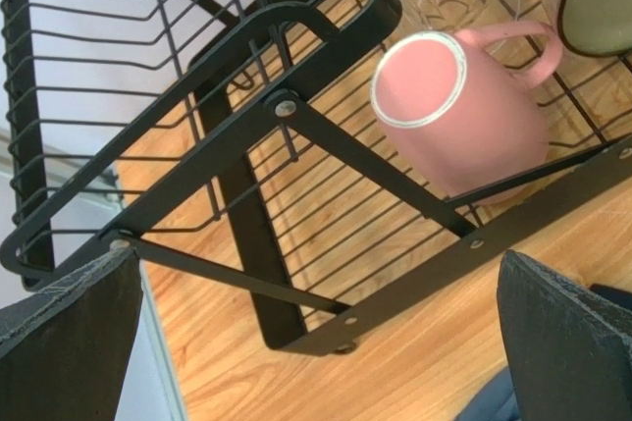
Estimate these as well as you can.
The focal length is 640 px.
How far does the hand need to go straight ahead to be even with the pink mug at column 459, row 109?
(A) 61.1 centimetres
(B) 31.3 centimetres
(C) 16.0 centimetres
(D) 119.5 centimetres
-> C
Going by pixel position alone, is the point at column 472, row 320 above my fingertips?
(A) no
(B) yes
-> A
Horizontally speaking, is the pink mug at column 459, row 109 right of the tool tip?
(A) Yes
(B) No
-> A
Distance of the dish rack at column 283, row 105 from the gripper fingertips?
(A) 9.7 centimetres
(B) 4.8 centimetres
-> A
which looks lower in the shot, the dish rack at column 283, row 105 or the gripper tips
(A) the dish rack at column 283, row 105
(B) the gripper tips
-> B
